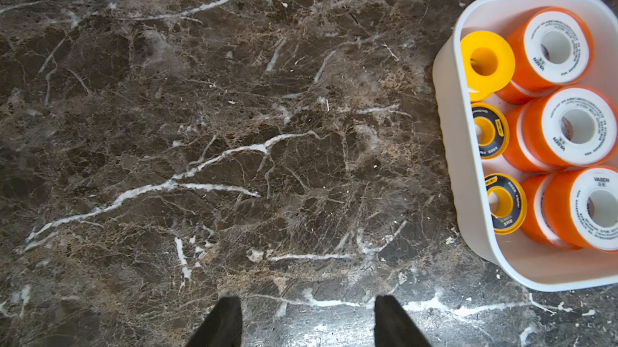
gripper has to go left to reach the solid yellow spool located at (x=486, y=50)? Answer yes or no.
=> No
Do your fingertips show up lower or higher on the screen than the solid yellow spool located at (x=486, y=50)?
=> Lower
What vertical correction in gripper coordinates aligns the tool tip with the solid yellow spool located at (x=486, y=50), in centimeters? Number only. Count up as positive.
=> +5.2
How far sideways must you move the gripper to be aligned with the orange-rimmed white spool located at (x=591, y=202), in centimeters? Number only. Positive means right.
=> +27.2
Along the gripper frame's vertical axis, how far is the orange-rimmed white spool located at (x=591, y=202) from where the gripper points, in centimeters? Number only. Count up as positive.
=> -6.7
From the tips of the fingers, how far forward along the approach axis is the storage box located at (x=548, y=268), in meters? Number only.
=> 0.114
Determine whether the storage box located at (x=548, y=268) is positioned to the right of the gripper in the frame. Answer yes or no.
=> Yes
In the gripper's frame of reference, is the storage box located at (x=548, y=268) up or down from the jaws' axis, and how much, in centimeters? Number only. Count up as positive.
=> -11.0
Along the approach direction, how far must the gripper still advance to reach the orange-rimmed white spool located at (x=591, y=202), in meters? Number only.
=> 0.149
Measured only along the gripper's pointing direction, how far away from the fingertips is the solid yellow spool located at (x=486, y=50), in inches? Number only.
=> 8.6
